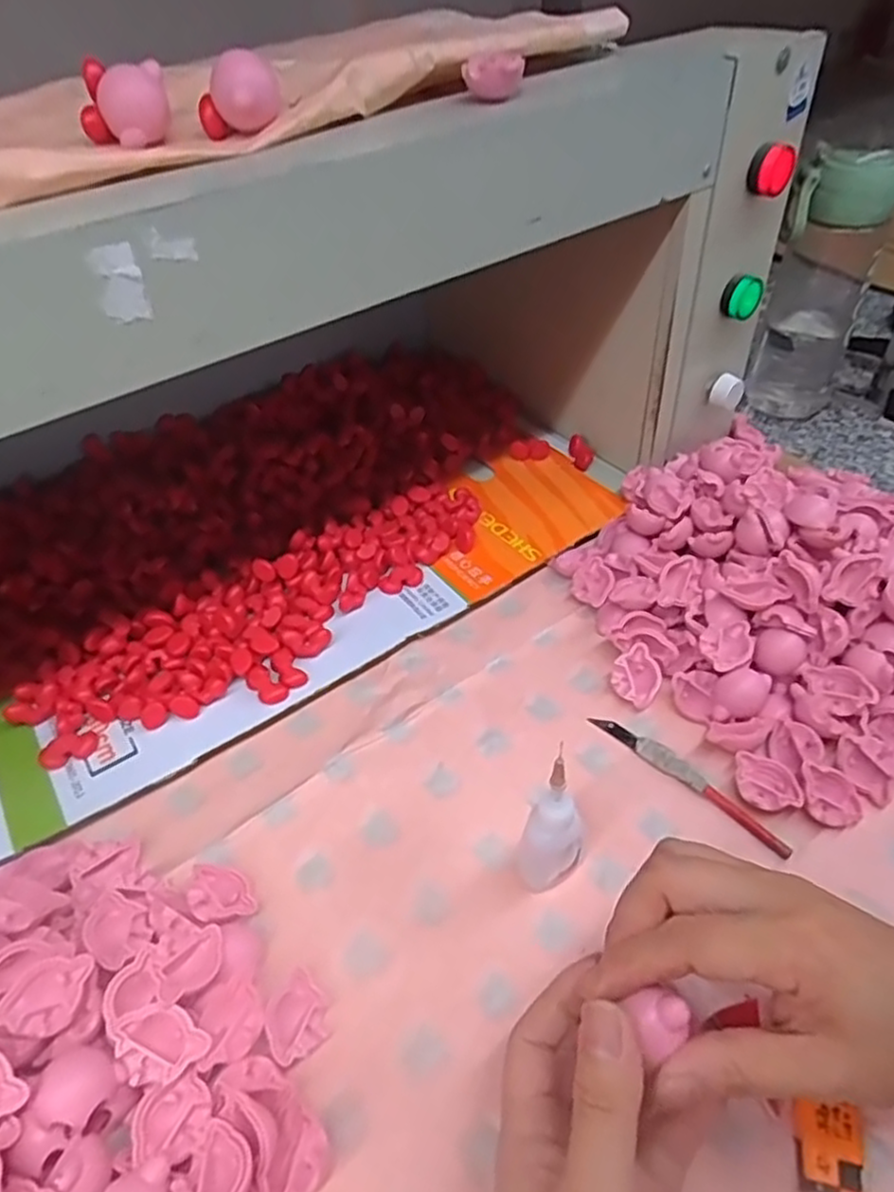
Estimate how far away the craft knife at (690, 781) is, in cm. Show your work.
Opposite edges: (603, 719), (792, 852)
Real span across the line of sight: about 12.7 cm
Span in the image = sqrt((792 - 603)^2 + (852 - 719)^2) = 231 px
Focal length: about 710 px
Distance = focal length * real span / span in the image = 710 * 12.7 / 231 = 39.0 cm
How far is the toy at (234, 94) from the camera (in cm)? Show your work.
Opposite edges: (240, 48), (240, 134)
Real span across the line of sight: about 3.6 cm
Span in the image = 134 - 48 = 86 px
Distance = focal length * real span / span in the image = 710 * 3.6 / 86 = 29.7 cm
